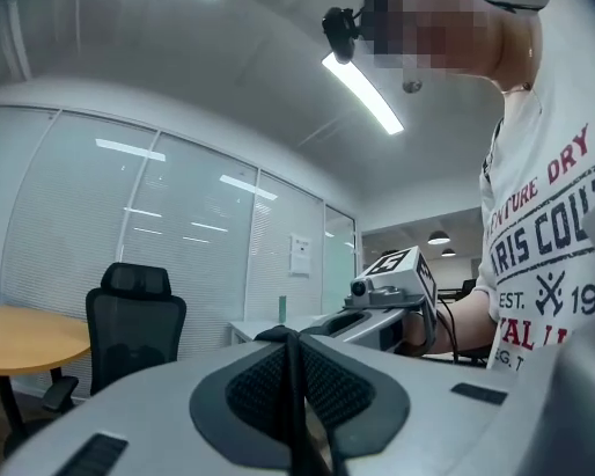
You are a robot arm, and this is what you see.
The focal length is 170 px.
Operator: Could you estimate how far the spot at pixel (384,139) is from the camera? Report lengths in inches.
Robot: 91.5 inches
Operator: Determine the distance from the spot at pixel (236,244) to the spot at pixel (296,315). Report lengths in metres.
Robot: 0.989 metres
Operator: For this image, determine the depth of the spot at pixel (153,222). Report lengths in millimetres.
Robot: 1113 millimetres
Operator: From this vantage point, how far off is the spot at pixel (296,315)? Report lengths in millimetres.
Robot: 1782 millimetres
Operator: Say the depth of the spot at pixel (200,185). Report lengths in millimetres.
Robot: 1407 millimetres
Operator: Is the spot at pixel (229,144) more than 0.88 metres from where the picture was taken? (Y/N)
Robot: Y
